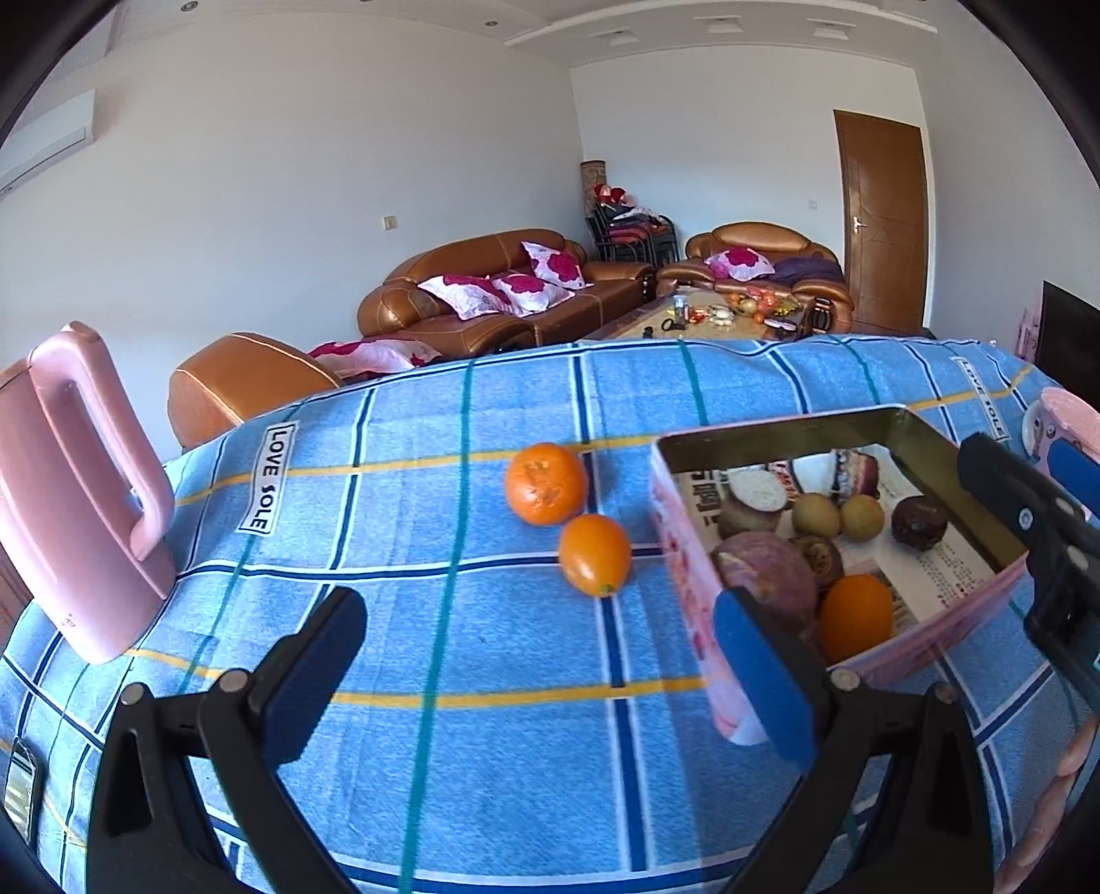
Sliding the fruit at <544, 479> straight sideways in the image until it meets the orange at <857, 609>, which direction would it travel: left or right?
right
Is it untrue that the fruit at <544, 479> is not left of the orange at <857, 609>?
yes
